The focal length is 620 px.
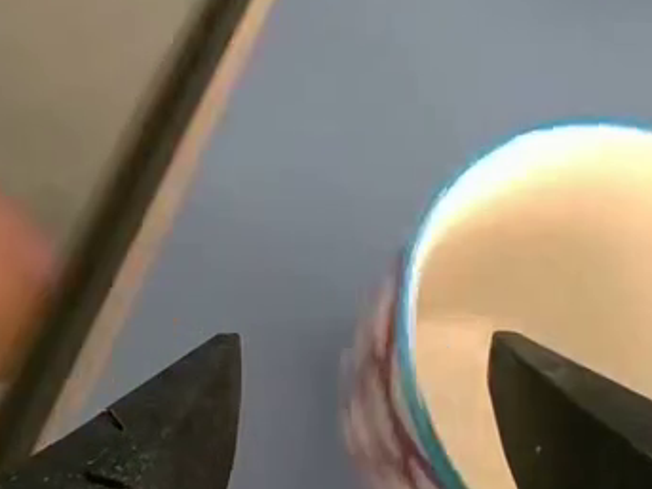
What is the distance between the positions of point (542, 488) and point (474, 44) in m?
0.202

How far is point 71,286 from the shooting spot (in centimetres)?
18.5

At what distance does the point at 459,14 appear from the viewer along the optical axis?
0.256 meters

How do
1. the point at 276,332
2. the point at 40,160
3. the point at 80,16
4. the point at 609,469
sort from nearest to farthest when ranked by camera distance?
the point at 609,469 < the point at 276,332 < the point at 40,160 < the point at 80,16

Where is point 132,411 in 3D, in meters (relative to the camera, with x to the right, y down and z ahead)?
(-0.023, 0.020, 0.074)

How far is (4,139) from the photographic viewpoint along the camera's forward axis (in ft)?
3.143

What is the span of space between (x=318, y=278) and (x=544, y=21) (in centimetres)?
15.4

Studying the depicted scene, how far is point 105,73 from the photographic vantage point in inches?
40.97

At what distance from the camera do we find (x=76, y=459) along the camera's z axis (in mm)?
63

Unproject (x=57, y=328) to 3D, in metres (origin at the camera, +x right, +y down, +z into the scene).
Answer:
(-0.078, 0.024, 0.179)

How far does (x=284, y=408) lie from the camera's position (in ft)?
0.604

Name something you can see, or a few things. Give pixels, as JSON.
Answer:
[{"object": "mug", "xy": [630, 341]}]

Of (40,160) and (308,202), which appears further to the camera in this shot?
(40,160)

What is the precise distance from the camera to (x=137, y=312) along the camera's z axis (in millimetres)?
187

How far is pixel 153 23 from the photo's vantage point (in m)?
1.098

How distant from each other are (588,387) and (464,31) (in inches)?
7.93

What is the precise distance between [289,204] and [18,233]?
0.254m
